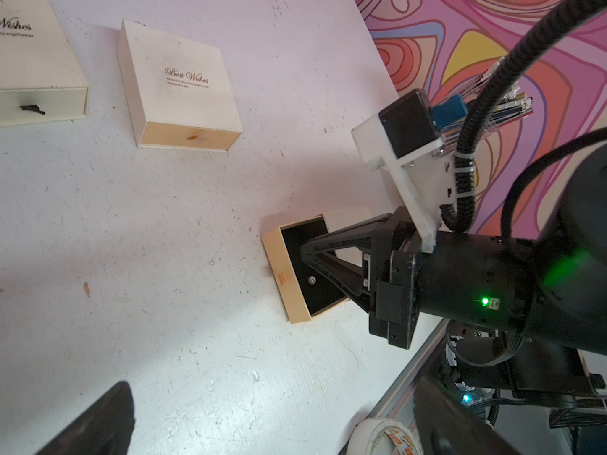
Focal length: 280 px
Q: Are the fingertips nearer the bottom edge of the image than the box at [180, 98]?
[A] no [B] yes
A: [B] yes
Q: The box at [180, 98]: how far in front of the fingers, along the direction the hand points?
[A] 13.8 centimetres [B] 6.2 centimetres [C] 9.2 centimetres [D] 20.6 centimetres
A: [D] 20.6 centimetres
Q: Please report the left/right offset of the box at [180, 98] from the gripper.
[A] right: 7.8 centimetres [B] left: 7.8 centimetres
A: [B] left: 7.8 centimetres
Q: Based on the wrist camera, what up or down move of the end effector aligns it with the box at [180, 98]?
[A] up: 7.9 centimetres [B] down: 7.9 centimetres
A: [A] up: 7.9 centimetres
